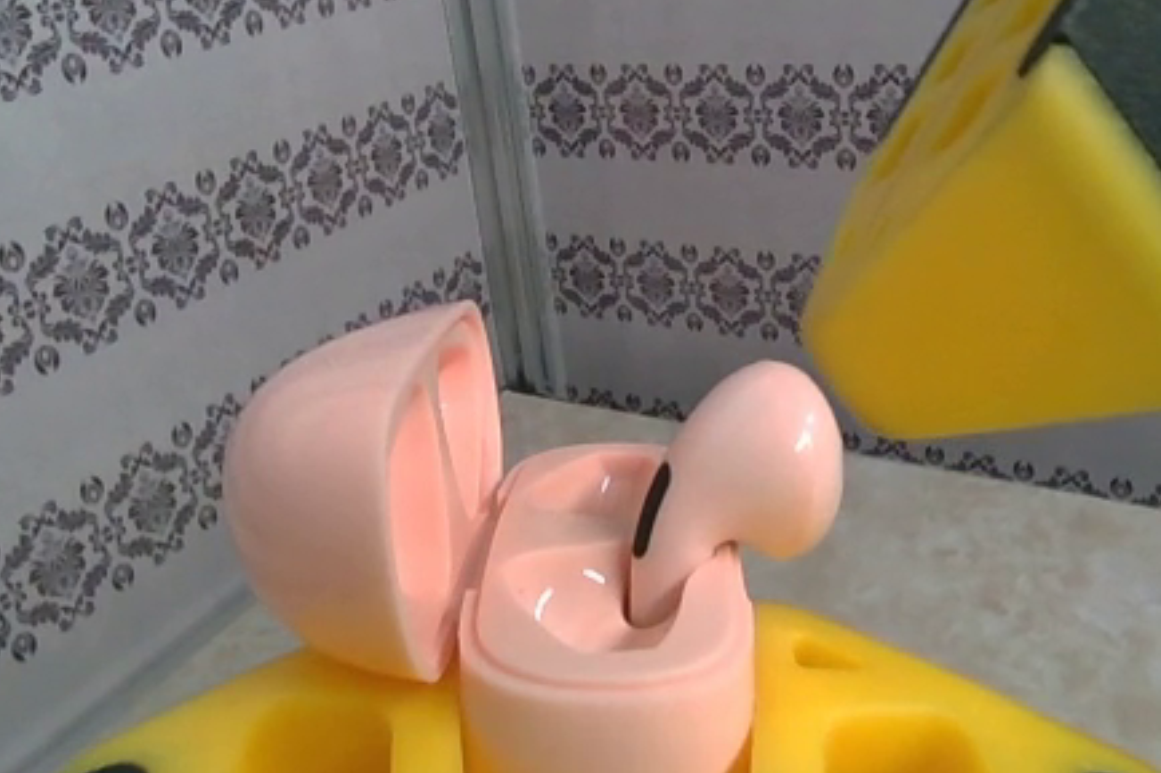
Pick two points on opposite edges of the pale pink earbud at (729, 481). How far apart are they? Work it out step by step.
Physical size ≈ 1.7 cm
Opposite edges: (638, 525), (838, 429)
Apparent size = √((838 - 638)² + (525 - 429)²) = 222 px
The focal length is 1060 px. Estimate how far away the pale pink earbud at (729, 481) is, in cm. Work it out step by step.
Distance from the camera = focal length × physical size / apparent size = 1060 × 1.7 / 222 = 8.1 cm
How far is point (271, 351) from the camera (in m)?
0.650
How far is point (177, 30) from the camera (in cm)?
57.2
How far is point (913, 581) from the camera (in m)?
0.562
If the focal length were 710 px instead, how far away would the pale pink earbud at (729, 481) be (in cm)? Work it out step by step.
Distance from the camera = focal length × physical size / apparent size = 710 × 1.7 / 222 = 5.4 cm
